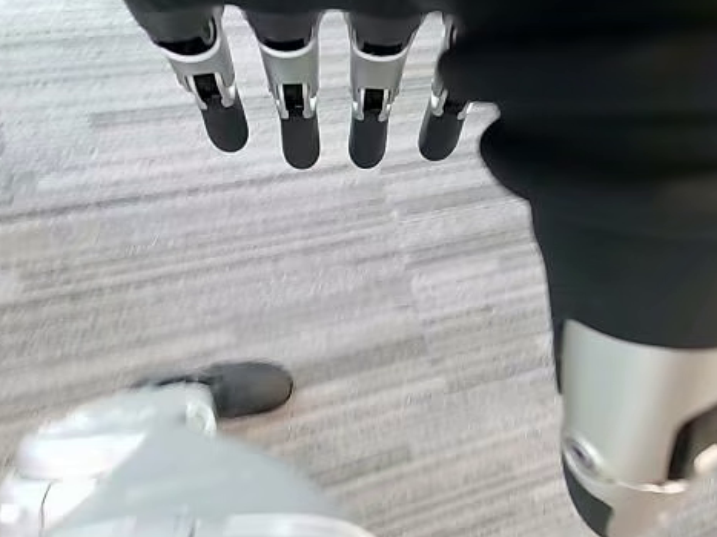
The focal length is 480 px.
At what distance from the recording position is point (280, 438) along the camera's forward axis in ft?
1.873

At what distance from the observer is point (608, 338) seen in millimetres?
94

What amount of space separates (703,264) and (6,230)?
645 mm

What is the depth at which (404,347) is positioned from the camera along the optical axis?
2.044 feet

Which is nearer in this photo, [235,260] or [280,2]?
[280,2]

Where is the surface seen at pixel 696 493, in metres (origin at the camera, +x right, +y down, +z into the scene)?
(0.494, 0.329, 0.699)

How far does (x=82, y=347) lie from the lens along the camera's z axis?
21.22 inches

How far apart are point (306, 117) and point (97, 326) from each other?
47.2 centimetres

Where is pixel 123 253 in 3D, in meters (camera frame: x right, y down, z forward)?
(-0.273, -0.017, 0.563)

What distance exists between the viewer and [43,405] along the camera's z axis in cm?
52.3

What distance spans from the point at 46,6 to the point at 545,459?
2.797 feet

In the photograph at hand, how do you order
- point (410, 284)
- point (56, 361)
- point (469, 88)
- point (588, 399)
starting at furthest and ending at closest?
point (410, 284) > point (56, 361) > point (588, 399) > point (469, 88)

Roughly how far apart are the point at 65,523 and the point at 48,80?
1.868 ft

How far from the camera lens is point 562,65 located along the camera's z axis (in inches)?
2.35

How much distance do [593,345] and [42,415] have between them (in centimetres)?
58.9

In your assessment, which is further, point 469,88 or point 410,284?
point 410,284

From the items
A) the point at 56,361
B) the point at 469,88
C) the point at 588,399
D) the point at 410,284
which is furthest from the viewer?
the point at 410,284

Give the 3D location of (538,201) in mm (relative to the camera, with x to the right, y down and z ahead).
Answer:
(32, -12, 86)

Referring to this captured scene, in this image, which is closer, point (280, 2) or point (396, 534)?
point (280, 2)

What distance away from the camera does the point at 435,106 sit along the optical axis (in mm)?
176

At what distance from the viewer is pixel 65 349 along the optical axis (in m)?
0.536

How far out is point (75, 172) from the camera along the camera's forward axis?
0.565m

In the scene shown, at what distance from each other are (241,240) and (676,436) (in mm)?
544
